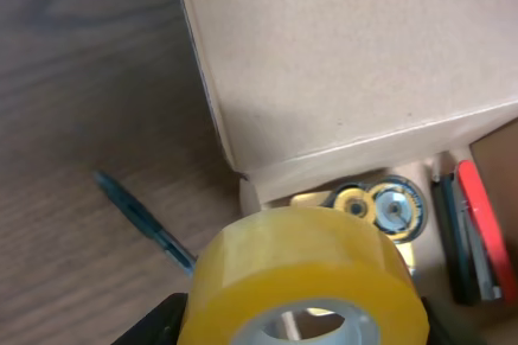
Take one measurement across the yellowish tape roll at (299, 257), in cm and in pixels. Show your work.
Real span: about 4.5 cm
Opposite edges: (189, 299), (419, 299)
Apparent span = 419 - 189 = 230 px
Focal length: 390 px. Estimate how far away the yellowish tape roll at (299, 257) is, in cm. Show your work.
Distance from the camera = focal length * real span / apparent span = 390 * 4.5 / 230 = 7.6 cm
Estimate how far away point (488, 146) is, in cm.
28.3
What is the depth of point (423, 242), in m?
0.279
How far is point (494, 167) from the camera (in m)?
0.283
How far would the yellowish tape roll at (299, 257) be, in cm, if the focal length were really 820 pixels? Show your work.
Distance from the camera = focal length * real span / apparent span = 820 * 4.5 / 230 = 16.0 cm
